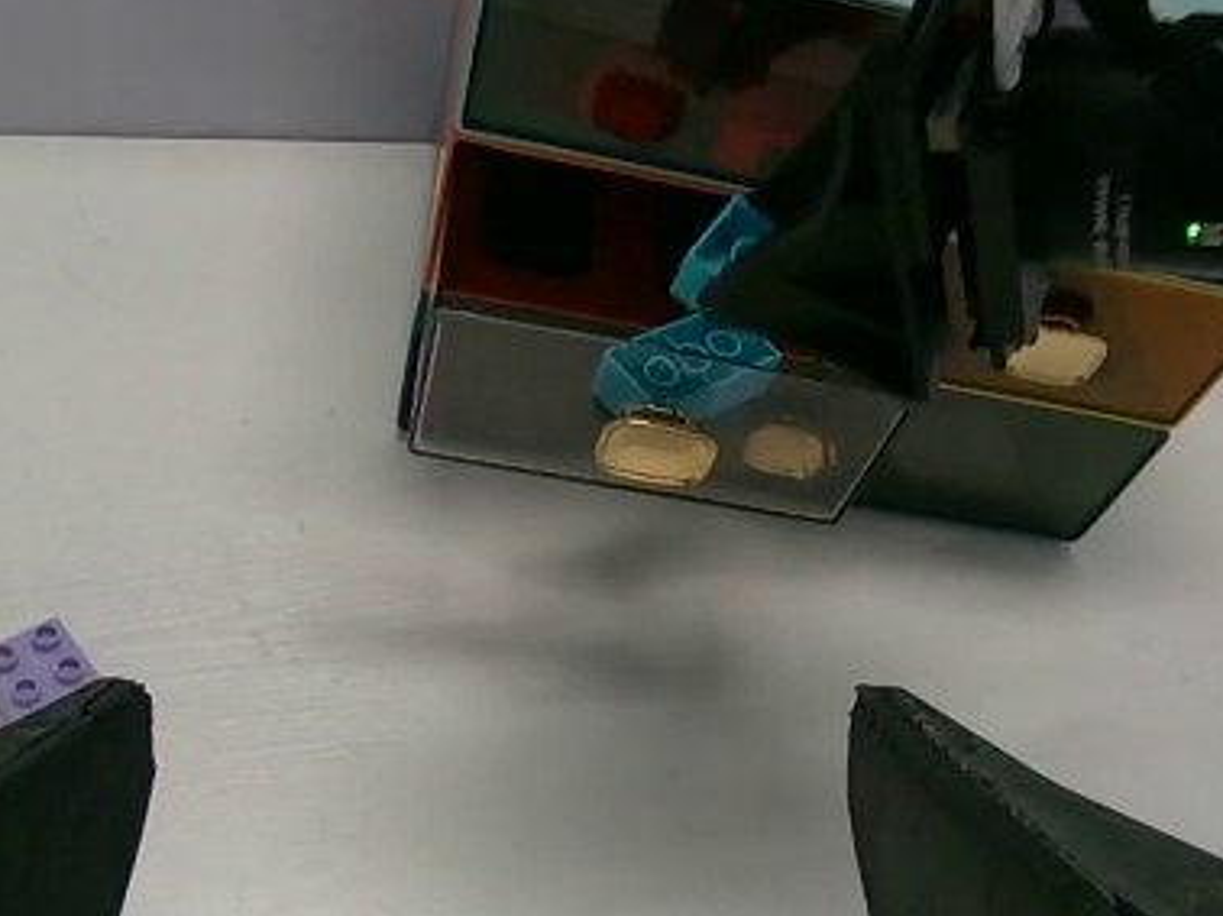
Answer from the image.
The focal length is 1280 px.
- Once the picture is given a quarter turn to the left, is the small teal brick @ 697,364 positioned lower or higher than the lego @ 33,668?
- higher
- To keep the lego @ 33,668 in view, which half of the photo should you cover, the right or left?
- right
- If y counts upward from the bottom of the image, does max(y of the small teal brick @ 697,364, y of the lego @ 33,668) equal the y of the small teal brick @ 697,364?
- yes
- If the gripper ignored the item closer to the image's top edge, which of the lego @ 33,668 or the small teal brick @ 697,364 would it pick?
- the lego
